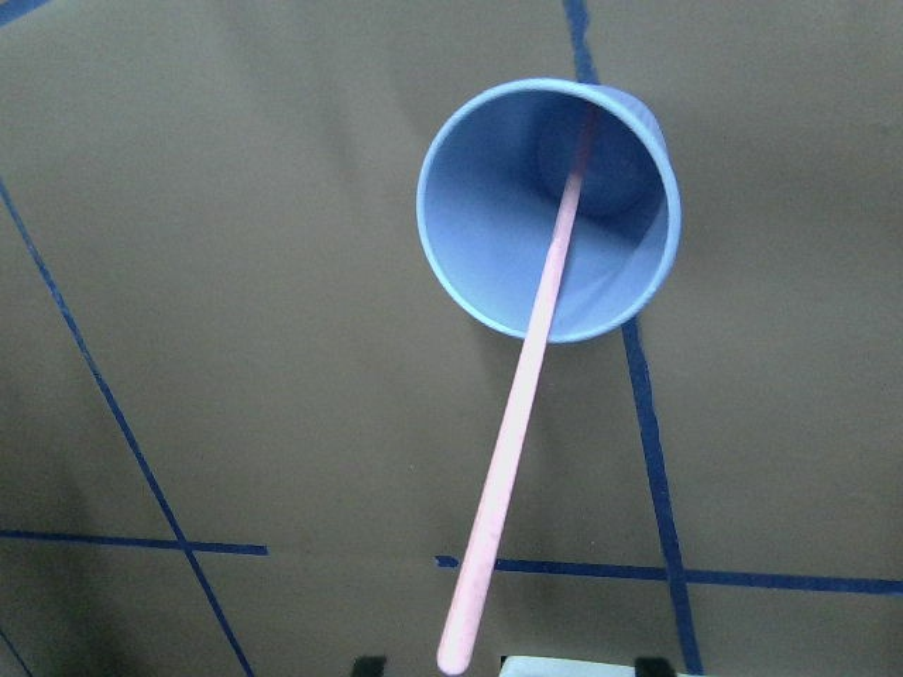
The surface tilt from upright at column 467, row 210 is 11°.
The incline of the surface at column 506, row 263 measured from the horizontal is 81°.
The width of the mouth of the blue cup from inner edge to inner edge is 7.8 cm.
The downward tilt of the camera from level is 56°.
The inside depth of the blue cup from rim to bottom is 10.2 cm.
